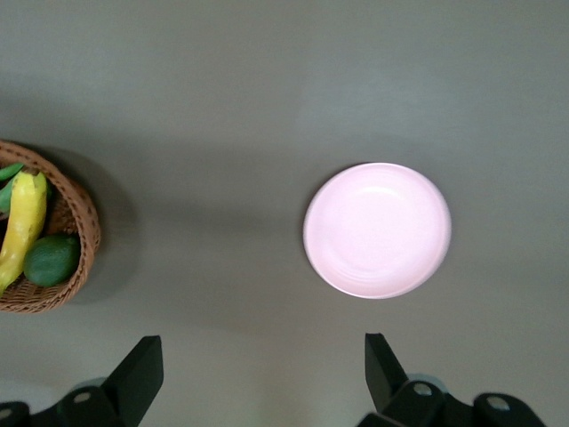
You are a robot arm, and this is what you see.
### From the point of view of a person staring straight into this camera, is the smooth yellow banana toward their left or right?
right

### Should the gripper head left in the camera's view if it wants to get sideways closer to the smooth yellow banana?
yes

